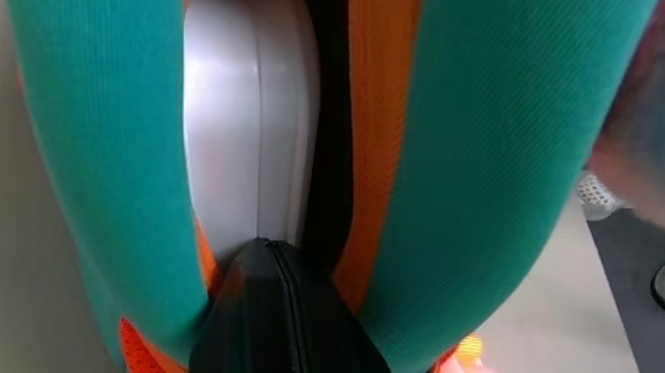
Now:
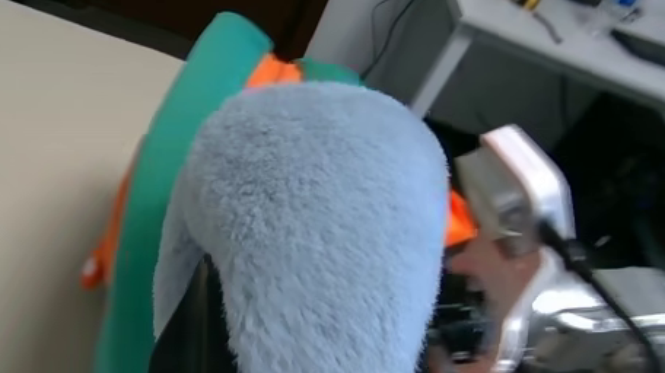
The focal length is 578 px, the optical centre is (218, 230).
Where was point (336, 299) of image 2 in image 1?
moved
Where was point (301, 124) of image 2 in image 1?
out of view
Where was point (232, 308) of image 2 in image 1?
moved
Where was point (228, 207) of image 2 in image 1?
moved
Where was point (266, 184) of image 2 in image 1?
moved
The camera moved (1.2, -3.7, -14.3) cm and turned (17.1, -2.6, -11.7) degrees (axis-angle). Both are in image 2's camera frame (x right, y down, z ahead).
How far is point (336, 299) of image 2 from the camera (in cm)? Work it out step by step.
In image 1: it moved, so can't triangulate
Estimated depth ~ 8.5 cm
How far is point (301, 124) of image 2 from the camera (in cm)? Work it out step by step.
In image 1: out of view, so can't triangulate
Estimated depth ~ 9.9 cm
